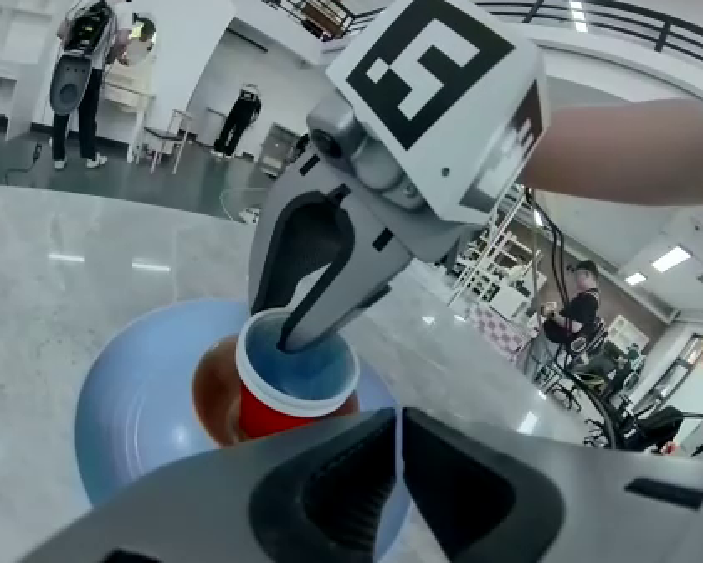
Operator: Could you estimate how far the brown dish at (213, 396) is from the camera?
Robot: About 15.4 centimetres.
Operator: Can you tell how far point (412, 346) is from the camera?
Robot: About 40.9 centimetres.
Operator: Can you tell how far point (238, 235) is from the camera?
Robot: About 44.4 centimetres.
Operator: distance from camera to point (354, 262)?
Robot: About 13.2 centimetres.
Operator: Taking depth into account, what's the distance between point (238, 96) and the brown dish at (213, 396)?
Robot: About 522.6 centimetres.
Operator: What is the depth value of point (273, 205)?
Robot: About 15.7 centimetres.
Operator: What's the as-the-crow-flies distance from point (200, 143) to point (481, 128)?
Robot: About 534.4 centimetres.
